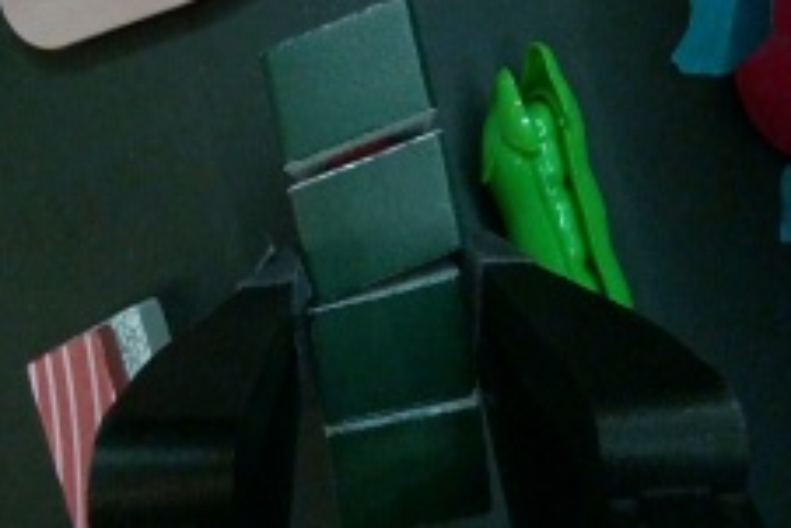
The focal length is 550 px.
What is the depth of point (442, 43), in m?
0.202
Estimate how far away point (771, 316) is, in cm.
19.8
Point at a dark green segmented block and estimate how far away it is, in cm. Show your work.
Location: (404, 347)
Edge pixels: (317, 360), (468, 329)
Size in pixels = sqrt((468 - 317)^2 + (360 - 329)^2) = 154 px
Physical size ≈ 3.3 cm
Depth = focal length * physical size / size in pixels = 550 * 3.3 / 154 = 11.8 cm
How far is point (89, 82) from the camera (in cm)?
19.9
